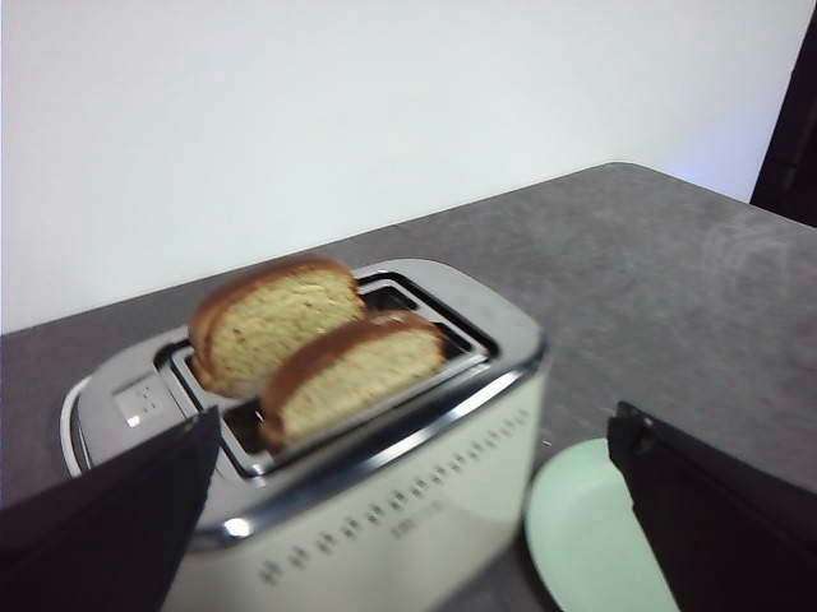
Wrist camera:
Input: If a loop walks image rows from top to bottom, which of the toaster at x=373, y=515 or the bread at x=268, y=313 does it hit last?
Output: the toaster
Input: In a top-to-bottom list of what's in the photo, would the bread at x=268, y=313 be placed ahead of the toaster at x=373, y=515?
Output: yes
